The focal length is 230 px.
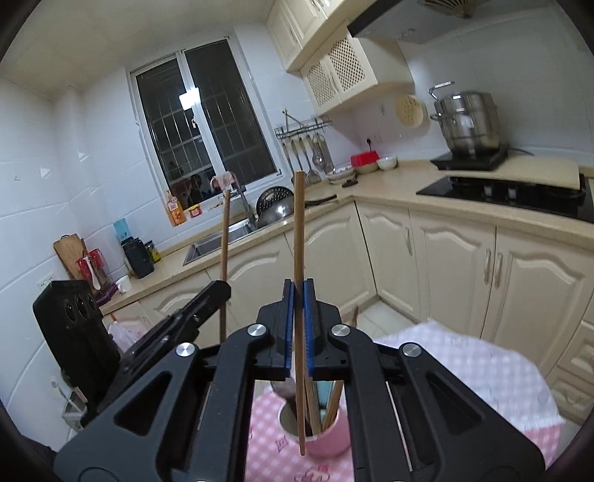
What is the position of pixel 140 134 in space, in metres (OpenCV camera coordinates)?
(-1.127, -0.670, 1.238)

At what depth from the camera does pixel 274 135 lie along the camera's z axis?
1.59 m

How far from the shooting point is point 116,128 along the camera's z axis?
1.13 meters

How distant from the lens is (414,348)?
6.4cm

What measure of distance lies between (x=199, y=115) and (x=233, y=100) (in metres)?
0.29

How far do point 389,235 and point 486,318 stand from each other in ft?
2.02

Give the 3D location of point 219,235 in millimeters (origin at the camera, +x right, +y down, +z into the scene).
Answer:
(-517, 47, 1429)

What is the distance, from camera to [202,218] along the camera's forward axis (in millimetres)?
1535

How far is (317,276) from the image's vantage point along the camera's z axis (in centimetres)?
124.3

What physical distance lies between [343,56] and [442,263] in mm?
1215

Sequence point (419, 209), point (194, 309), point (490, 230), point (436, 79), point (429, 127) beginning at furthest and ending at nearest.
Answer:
point (429, 127)
point (436, 79)
point (419, 209)
point (490, 230)
point (194, 309)

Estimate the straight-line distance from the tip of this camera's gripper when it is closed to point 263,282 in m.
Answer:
1.05

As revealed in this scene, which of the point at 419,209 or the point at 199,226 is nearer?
the point at 419,209

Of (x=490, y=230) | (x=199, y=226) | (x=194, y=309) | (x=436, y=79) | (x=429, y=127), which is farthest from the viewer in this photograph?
(x=199, y=226)

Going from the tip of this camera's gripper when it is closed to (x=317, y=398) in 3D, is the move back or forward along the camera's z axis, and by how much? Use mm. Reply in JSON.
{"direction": "forward", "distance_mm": 105}

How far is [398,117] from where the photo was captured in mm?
1267

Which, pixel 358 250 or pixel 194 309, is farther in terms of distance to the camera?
pixel 358 250

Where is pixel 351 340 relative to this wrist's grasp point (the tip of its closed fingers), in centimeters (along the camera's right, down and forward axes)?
(1.7, 0.3, -5.7)

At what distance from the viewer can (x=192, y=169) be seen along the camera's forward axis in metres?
1.51

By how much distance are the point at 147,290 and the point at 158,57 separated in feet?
5.76

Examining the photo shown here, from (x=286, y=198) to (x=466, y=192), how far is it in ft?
3.04

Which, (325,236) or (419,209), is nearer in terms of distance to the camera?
(419,209)

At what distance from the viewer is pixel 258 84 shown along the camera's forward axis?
146.2 centimetres

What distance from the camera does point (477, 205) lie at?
571 mm

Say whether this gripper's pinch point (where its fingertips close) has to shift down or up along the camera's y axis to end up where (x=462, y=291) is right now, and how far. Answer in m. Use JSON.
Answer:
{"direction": "down", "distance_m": 0.211}

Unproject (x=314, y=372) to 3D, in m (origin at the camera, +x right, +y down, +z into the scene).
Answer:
(0.005, 0.047, 0.064)
